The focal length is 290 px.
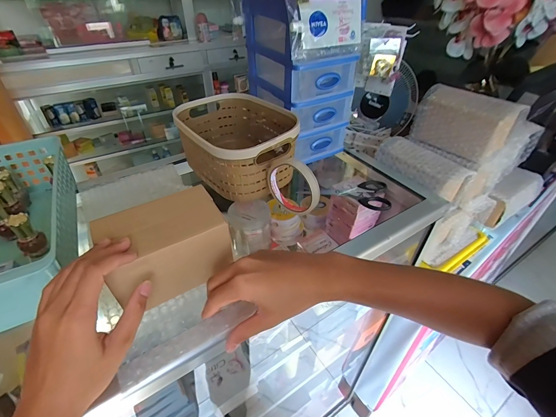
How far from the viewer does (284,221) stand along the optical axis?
0.653 m

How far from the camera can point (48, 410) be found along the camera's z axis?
209mm

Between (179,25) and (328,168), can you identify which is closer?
(328,168)

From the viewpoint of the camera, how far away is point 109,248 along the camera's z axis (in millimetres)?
271

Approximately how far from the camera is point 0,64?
4.265 ft

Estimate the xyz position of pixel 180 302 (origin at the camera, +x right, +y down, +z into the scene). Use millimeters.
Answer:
(-113, 108, 336)

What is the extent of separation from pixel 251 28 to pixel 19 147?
1.379 ft

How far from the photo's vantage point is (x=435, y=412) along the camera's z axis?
1123mm

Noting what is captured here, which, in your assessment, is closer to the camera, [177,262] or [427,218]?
[177,262]

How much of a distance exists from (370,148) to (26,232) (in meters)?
0.668

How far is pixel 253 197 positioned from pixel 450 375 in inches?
47.93

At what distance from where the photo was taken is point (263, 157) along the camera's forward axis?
1.399 ft

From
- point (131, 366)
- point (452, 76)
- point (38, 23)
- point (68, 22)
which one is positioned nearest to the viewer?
point (131, 366)

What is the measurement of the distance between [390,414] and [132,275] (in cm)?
125.1

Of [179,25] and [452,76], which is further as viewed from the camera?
[179,25]

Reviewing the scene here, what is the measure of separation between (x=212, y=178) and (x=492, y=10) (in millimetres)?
946

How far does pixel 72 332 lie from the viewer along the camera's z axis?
222 millimetres

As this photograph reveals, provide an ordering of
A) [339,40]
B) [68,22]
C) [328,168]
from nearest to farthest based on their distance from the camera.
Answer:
[339,40]
[328,168]
[68,22]

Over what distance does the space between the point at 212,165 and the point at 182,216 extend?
14.8 centimetres

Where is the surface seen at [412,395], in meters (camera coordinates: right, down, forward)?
(0.533, 0.743, 1.151)

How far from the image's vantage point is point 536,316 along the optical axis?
0.839 ft

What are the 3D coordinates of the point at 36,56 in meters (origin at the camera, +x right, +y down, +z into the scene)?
(-1.133, -0.712, 1.362)

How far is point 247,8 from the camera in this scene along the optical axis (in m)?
0.498
